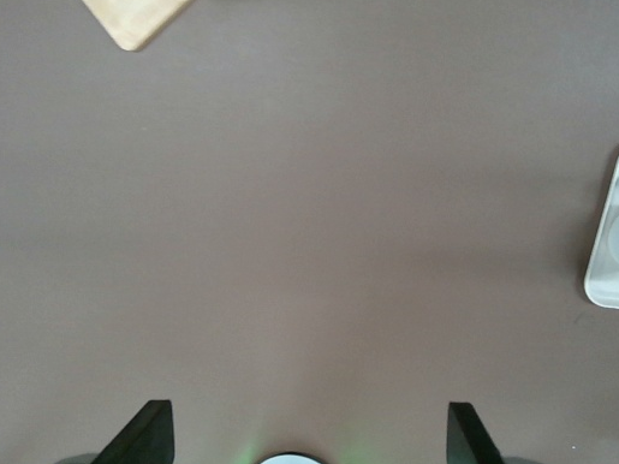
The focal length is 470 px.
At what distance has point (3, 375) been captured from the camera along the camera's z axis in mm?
746

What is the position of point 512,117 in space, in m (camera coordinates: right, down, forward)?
(0.243, -0.138, 0.548)

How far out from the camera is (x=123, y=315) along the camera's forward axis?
690 millimetres

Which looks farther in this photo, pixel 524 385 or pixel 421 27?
pixel 524 385

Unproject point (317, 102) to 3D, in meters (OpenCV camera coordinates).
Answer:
(0.011, -0.157, 0.575)

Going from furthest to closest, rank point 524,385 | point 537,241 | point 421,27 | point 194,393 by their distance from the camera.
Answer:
point 194,393
point 524,385
point 537,241
point 421,27

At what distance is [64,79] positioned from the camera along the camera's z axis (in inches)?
24.03

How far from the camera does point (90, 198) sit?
64.8 cm

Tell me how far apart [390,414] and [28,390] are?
1.863ft

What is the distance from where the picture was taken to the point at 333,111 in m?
0.575

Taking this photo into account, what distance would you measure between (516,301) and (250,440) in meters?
0.452

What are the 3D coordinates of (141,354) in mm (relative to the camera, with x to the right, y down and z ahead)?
(-251, 183, 703)

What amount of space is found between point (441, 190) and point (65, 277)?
0.539m

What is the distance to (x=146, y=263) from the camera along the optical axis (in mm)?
662

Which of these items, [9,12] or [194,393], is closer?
[9,12]

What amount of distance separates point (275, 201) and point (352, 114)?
147 mm

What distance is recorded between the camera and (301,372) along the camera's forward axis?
2.219 ft

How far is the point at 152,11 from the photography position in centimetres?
56.3

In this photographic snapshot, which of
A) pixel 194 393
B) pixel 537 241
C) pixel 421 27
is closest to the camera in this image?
pixel 421 27

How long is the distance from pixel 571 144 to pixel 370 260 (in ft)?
0.934

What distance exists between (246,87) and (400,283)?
31.8cm

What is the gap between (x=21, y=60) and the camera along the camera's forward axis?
611 millimetres

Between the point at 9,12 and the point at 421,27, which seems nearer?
the point at 421,27
